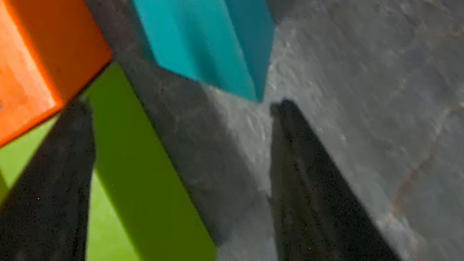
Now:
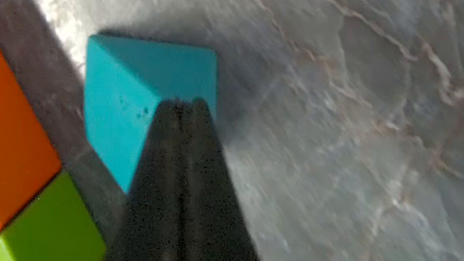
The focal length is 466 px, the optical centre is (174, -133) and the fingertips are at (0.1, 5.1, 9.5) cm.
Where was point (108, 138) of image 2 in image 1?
[163, 32]
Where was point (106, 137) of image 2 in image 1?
[160, 31]
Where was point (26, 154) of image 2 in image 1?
[80, 40]
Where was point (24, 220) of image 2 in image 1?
[83, 100]
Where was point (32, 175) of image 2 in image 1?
[87, 60]
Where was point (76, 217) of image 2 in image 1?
[127, 103]
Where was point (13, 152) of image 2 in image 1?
[68, 37]
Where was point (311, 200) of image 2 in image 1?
[375, 99]
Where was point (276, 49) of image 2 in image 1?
out of view
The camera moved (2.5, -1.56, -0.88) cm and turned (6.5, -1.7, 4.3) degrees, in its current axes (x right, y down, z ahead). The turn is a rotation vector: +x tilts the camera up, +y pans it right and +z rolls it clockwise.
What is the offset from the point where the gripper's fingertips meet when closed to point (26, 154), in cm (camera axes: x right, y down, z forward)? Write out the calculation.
In image 1: (80, 40)
Lens distortion: small
Without the rotation = (80, 40) rotated by (-6.5, 1.7, -4.3) degrees = (106, 108)
Disparity in x = 106 - 26 = 80 px
Pixels from centre = 106 - 174 = -68 px
Depth = (focal length * move right - pixels from centre * move ahead) / disparity = (466 * 2.5 - (-68) * (-0.88)) / 80 = (1165 - 59.84) / 80 = 1105.16 / 80 = 13.8 cm
Right of the camera ≈ -4.4 cm
Down from the camera ≈ 7.9 cm
From the fingertips = (right, down, depth) - fingertips = (-4.4, 7.9, 13.8) - (0.1, 5.1, 9.5) = (-4.5, 2.8, 4.3) cm
Between the fingers? no
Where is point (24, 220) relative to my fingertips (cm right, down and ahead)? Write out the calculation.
In image 1: (83, 100)
Lens distortion: small
Without the rotation = (83, 100) rotated by (-6.5, 1.7, -4.3) degrees = (112, 175)
Disparity in x = 112 - 24 = 88 px
Pixels from centre = 112 - 174 = -62 px
Depth = (focal length * move right - pixels from centre * move ahead) / disparity = (466 * 2.5 - (-62) * (-0.88)) / 88 = (1165 - 54.56) / 88 = 1110.44 / 88 = 12.6 cm
Right of the camera ≈ -4.1 cm
Down from the camera ≈ 8.9 cm
From the fingertips = (right, down, depth) - fingertips = (-4.1, 8.9, 12.6) - (0.1, 5.1, 9.5) = (-4.2, 3.8, 3.1) cm
Between the fingers? no
